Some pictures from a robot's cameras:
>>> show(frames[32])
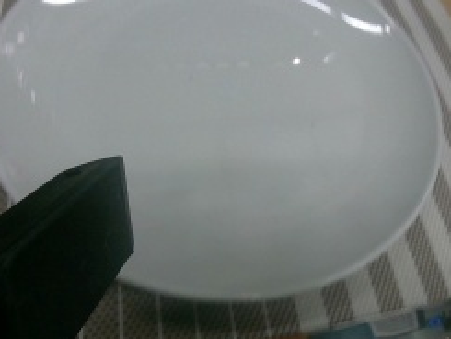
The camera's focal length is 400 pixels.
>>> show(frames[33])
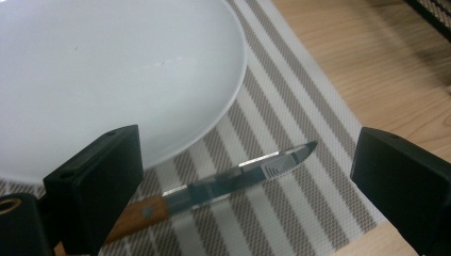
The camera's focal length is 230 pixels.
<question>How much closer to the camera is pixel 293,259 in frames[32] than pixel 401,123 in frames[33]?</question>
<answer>2.8 centimeters.</answer>
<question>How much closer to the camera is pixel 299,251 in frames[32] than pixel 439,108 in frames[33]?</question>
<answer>3.7 centimeters.</answer>
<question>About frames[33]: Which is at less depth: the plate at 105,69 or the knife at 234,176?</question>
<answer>The knife.</answer>
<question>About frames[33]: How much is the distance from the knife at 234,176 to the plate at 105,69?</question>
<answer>12.1 centimeters.</answer>
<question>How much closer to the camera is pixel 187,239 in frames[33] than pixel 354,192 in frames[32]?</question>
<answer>5.0 centimeters.</answer>
